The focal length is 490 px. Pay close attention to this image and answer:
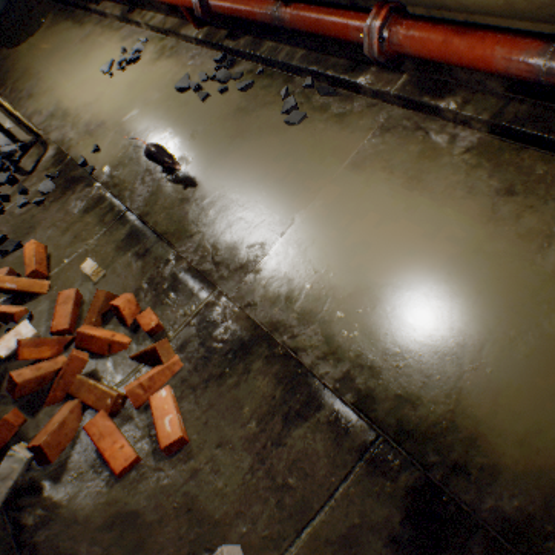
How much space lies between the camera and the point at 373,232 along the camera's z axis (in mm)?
2753

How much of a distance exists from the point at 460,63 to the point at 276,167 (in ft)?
4.47

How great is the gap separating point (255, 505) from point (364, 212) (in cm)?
160

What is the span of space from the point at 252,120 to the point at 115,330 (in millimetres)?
1866

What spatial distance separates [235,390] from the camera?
2518 millimetres

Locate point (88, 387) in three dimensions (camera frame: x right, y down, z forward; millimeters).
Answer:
(-998, 561, 2689)

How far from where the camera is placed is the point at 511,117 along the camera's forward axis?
8.34 ft

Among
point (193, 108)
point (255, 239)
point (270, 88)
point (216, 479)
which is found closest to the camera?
point (216, 479)

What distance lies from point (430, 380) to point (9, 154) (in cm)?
452

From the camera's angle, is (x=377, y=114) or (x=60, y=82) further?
(x=60, y=82)

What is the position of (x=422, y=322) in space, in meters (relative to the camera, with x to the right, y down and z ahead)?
(0.70, 0.21, 2.39)

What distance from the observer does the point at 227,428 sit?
2420 millimetres

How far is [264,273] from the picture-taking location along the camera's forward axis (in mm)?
2965

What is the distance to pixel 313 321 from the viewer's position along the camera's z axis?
267 centimetres

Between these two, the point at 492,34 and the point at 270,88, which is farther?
the point at 270,88

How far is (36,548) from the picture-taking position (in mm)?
2198

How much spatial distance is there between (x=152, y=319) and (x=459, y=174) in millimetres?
1914

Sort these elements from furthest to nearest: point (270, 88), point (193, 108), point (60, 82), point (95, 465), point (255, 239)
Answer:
point (60, 82) > point (193, 108) > point (270, 88) > point (255, 239) > point (95, 465)

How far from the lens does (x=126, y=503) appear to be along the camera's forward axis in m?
2.31

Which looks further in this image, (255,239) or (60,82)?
(60,82)

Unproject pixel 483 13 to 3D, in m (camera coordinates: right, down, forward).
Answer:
(1.05, -1.35, 2.34)

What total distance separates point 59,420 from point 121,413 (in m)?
0.30

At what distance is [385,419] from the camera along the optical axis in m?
2.27
